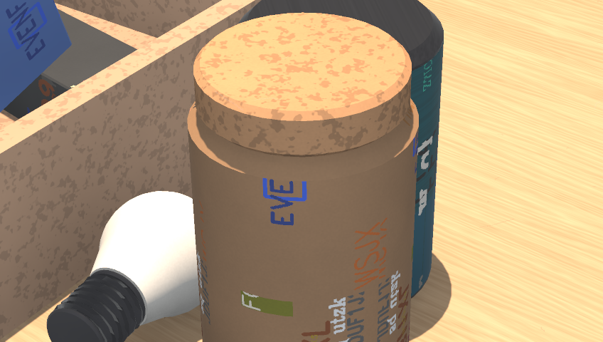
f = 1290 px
spatial distance the jar near (303, 182) to the bulb near (134, 272): 117 millimetres
the jar near (303, 182) distance from viewpoint: 364 millimetres
depth reading for point (436, 87): 457 millimetres
camera depth of the bulb near (134, 272): 460 millimetres
